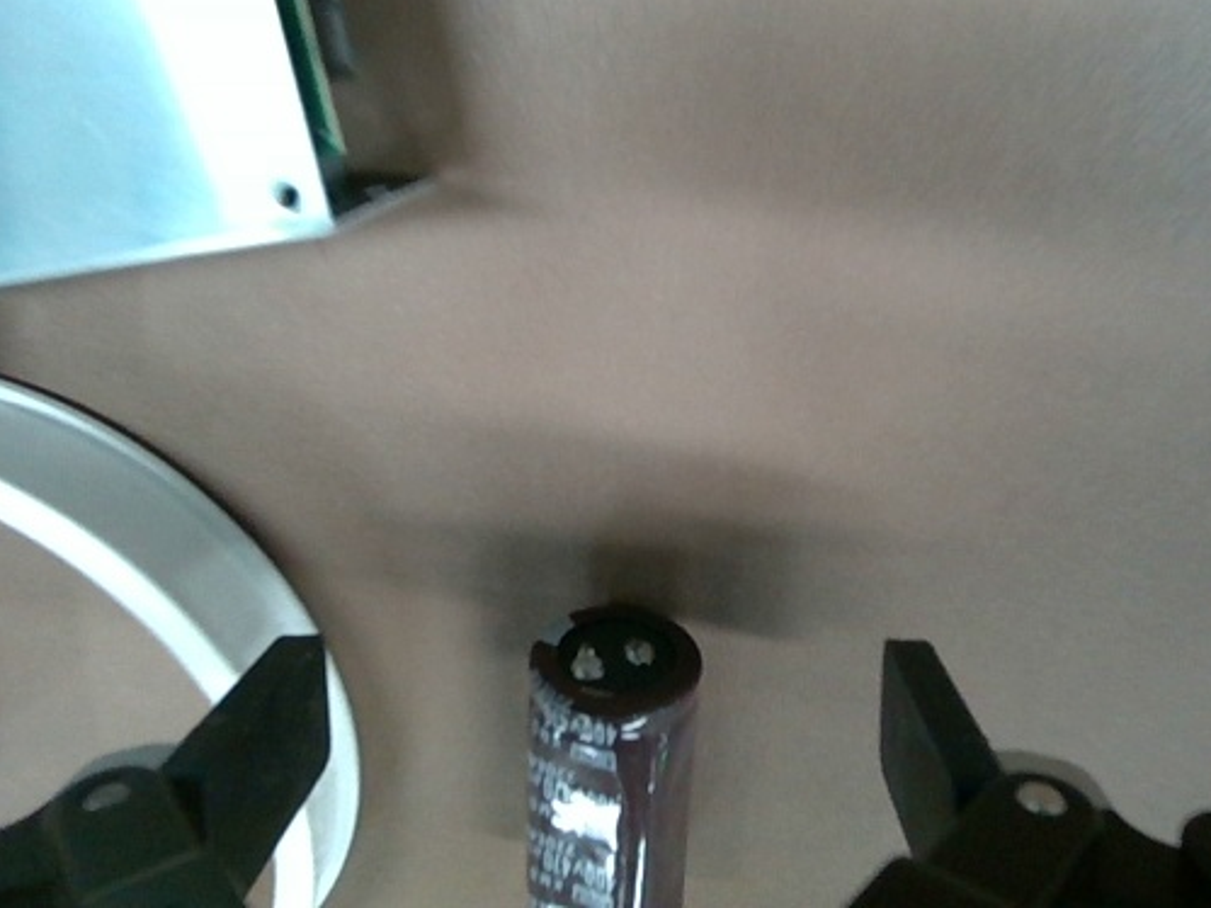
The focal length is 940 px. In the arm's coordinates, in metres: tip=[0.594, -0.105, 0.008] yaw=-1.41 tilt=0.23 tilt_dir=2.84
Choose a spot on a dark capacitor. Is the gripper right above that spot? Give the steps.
Dark capacitor: at (610, 765)
Spot straight below the gripper: (604, 691)
Gap right in the picture ≈ 0.003 m
Gap up in the picture ≈ -0.004 m
Picture right, in the arm's axes = (cos(yaw), sin(yaw)) = (cos(-1.41), sin(-1.41)) = (0.160, -0.987)
Picture up, in the arm's axes = (-sin(yaw), cos(yaw)) = (0.987, 0.160)
Move = gap right × picture right + gap up × picture up = 0.003 × (0.160, -0.987) + (-0.004) × (0.987, 0.160) = (-0.003, -0.004) m
Goal = tip + move = (0.594, -0.105) + (-0.003, -0.004) = (0.591, -0.109) m
Length of the move = √((-0.003)² + (-0.004)²) = 0.005 m
Lined up (within 0.02 m)? 0.005 < 0.02, so yes
